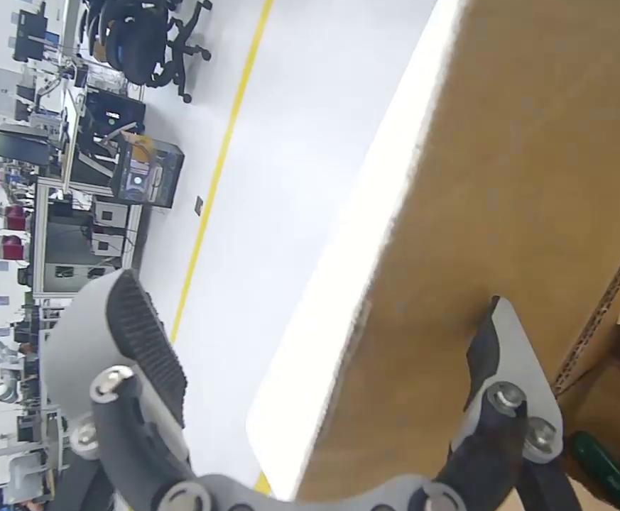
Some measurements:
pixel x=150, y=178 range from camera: 2.620 m
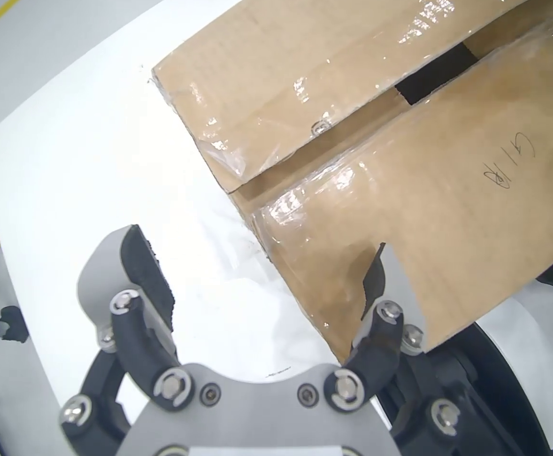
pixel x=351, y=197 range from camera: 0.134 m
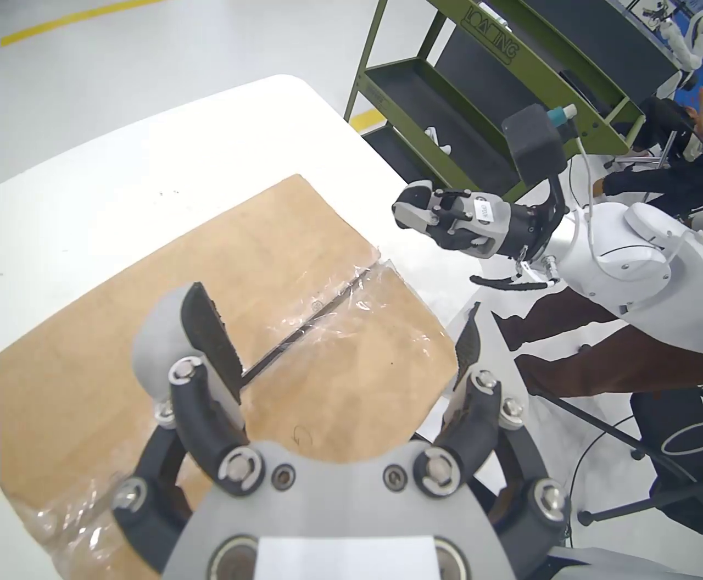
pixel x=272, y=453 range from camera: 0.062 m
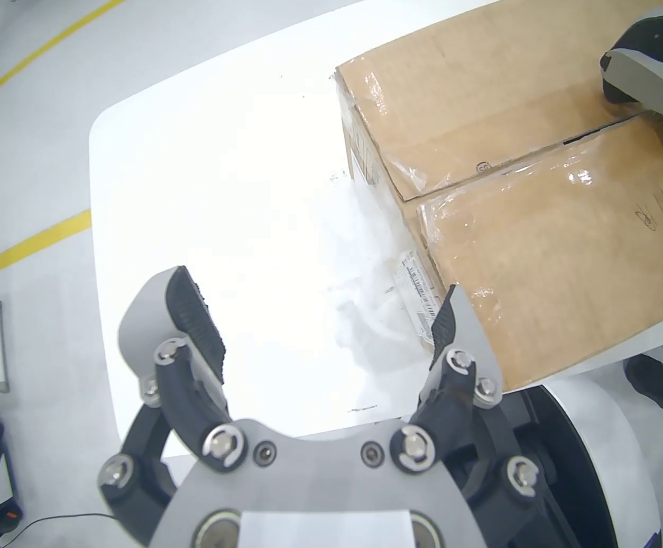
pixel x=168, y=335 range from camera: 0.083 m
